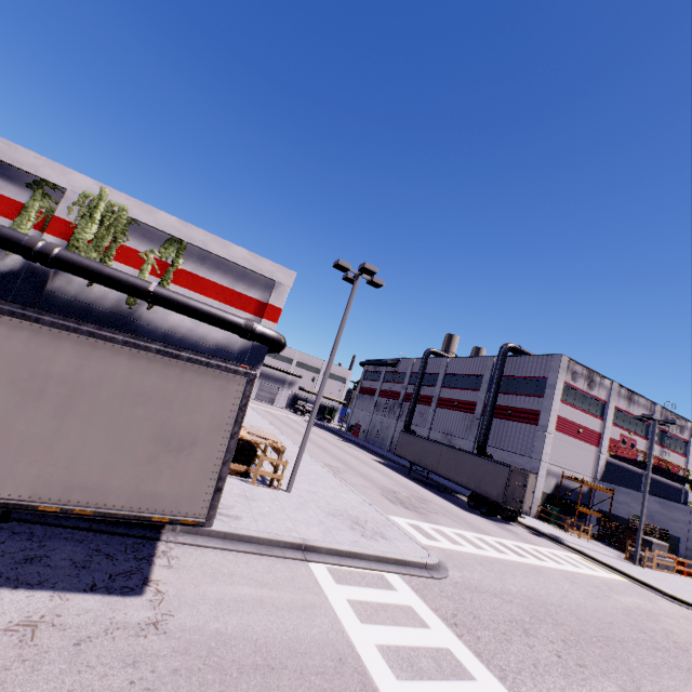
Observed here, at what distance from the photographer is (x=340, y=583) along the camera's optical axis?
28.0ft

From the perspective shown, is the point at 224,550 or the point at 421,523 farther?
the point at 421,523

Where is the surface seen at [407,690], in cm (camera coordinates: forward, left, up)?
(572, -101, -569)

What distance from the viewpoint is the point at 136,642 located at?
497cm

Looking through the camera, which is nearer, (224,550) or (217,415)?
(217,415)

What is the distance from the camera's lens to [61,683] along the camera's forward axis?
13.4 feet

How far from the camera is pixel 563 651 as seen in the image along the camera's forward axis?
28.6 feet

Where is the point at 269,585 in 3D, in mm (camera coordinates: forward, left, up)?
(7477, 1647, -5175)

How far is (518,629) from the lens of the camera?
911 centimetres

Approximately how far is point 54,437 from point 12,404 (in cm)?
72

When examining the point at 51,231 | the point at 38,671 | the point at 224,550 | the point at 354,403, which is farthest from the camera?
the point at 354,403

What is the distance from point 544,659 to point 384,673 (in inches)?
189

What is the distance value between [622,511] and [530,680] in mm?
32809

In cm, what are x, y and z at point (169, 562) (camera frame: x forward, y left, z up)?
(713, 364, -447)

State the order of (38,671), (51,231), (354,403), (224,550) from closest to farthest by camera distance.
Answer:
(38,671) < (224,550) < (51,231) < (354,403)

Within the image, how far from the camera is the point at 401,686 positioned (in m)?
5.78

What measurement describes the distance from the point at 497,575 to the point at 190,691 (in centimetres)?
1204

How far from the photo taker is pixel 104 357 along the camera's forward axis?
547 cm

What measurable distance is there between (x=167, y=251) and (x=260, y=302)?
220 inches

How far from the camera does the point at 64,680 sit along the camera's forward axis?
13.5 feet

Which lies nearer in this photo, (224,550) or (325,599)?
(325,599)

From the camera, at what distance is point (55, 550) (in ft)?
20.9

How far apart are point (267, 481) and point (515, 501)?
18.3 metres
